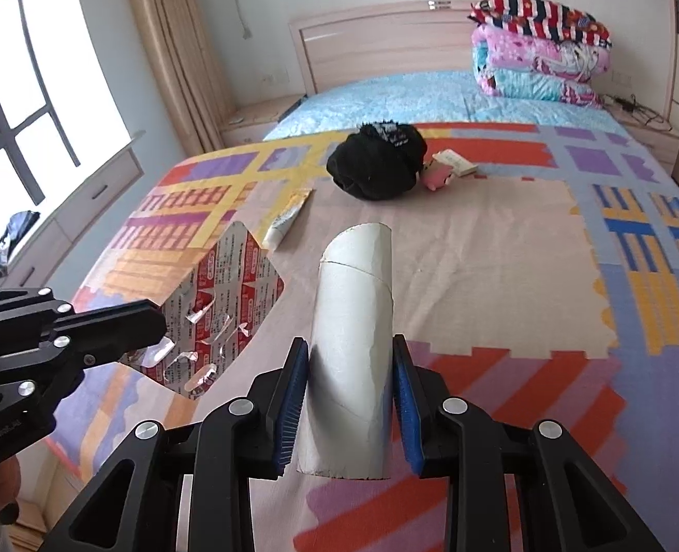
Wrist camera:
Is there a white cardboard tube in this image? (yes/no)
Yes
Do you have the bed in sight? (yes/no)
Yes
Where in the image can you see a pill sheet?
(222, 306)
